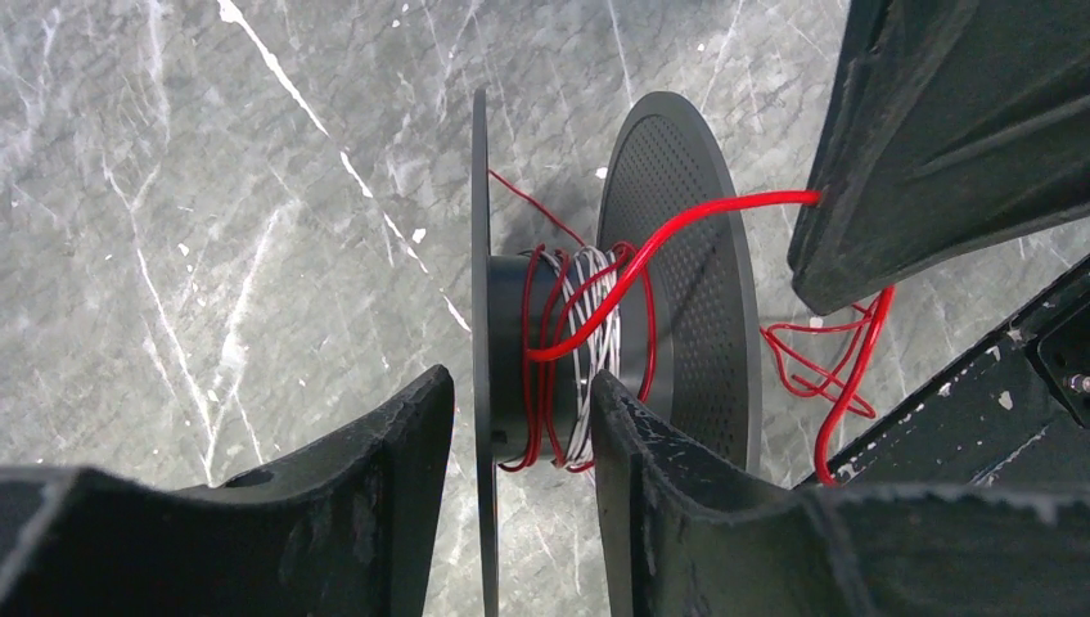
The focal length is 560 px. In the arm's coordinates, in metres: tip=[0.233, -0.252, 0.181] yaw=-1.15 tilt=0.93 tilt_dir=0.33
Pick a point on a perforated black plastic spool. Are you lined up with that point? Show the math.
Perforated black plastic spool: pixel (710, 330)
Where the gripper would land if it went straight down: (514, 370)
Offset right in the picture: about 0.057 m
Offset up in the picture: about 0.013 m
Picture right, in the arm's axes = (cos(yaw), sin(yaw)) = (cos(-1.15), sin(-1.15)) = (0.408, -0.913)
Picture up, in the arm's axes = (-sin(yaw), cos(yaw)) = (0.913, 0.408)
Move = offset right * picture right + offset up * picture up = 0.057 * (0.408, -0.913) + 0.013 * (0.913, 0.408) = (0.035, -0.047) m
Target = tip + move = (0.233, -0.252) + (0.035, -0.047) = (0.268, -0.299) m
Distance to move = sqrt(0.035^2 + (-0.047)^2) = 0.059 m
Lined up (within 0.02 m)? 0.059 >= 0.02, so no
